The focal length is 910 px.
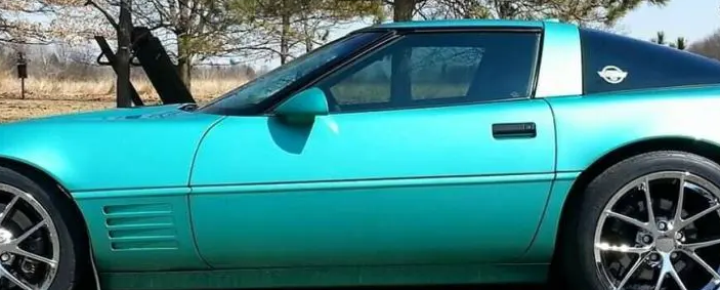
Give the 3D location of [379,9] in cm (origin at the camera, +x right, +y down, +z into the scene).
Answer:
(30, -210, 1426)

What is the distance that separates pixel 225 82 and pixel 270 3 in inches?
962

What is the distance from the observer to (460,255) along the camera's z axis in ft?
11.0

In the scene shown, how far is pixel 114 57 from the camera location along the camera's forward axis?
762 cm

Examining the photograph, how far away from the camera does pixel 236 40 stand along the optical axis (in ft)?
49.5

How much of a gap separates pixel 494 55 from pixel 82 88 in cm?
3756

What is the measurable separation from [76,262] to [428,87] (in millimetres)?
1470

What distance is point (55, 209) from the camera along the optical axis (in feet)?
10.7

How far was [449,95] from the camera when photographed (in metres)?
3.44

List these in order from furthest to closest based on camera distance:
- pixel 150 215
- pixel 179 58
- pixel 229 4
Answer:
pixel 179 58
pixel 229 4
pixel 150 215

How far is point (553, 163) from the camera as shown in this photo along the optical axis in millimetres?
3301

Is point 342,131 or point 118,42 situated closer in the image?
point 342,131

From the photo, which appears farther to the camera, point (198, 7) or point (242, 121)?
point (198, 7)

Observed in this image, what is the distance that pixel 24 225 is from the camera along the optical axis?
10.9 ft

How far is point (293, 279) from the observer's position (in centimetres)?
336

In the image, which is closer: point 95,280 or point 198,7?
point 95,280

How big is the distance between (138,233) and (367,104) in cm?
96

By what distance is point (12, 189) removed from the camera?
3248mm

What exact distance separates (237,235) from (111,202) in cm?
47

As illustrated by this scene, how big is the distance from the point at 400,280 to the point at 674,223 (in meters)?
1.03

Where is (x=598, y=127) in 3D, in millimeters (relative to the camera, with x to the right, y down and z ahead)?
(868, -62, 3330)

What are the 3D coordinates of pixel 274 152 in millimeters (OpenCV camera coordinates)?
(-306, 26, 3255)

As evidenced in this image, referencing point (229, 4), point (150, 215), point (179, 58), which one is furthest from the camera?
point (179, 58)
